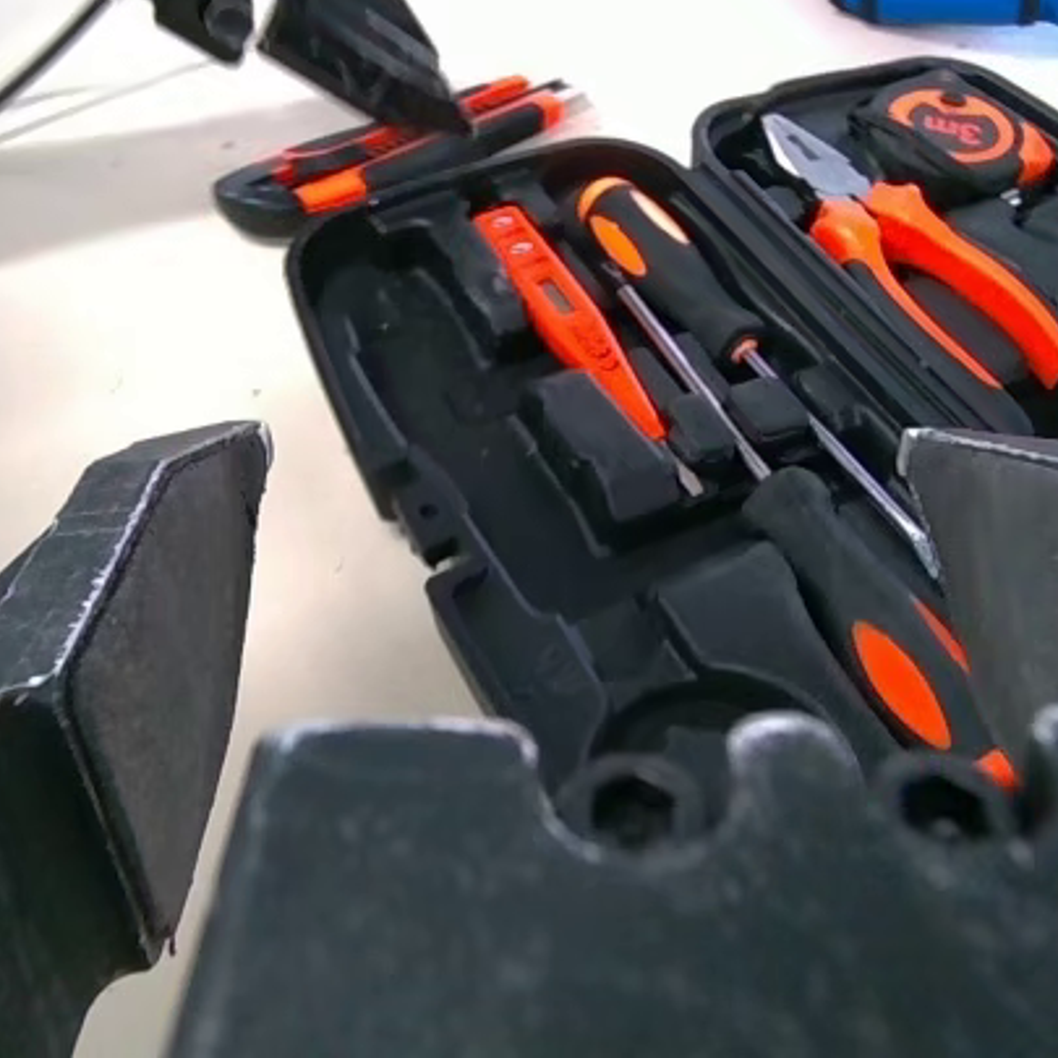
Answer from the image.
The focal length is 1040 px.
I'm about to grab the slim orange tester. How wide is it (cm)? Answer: I'd say 2.0 cm.
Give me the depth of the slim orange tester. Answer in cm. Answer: About 30.0 cm from the camera.
